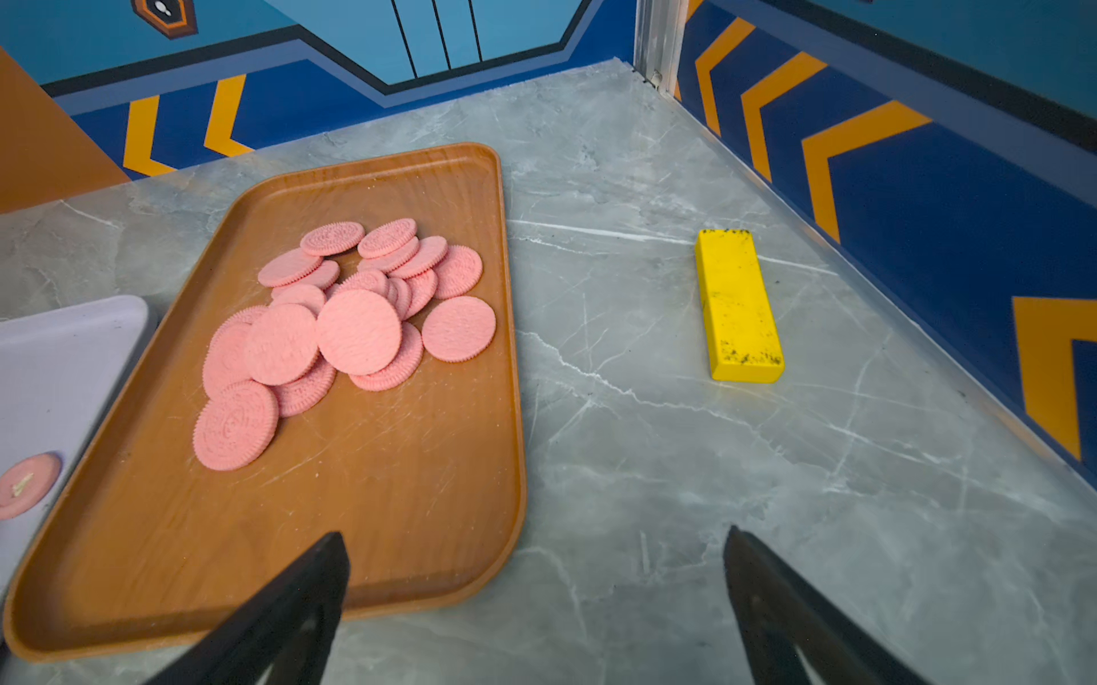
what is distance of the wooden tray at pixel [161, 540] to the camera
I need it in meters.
Around 0.178 m.

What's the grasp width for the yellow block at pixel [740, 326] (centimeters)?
It's about 3.6 cm across.

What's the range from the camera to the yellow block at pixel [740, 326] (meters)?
About 0.195 m from the camera.

